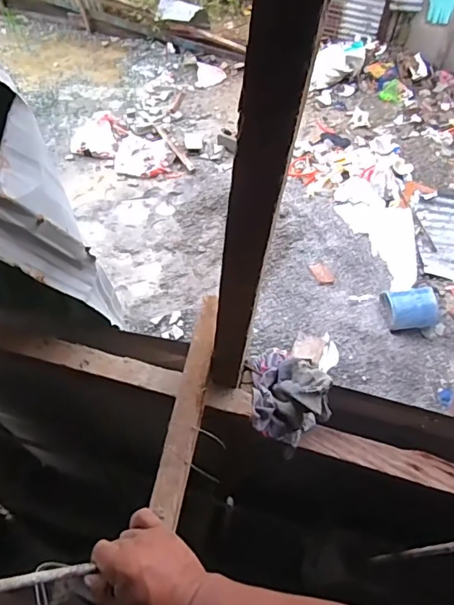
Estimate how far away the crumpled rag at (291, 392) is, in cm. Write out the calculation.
Edges: (284, 351), (284, 444)
Actual size ≈ 14.8 cm
Size in the image = 444 - 351 = 93 px
Focal length ≈ 470 px
Depth = focal length × actual size / size in the image = 470 × 14.8 / 93 = 74.8 cm
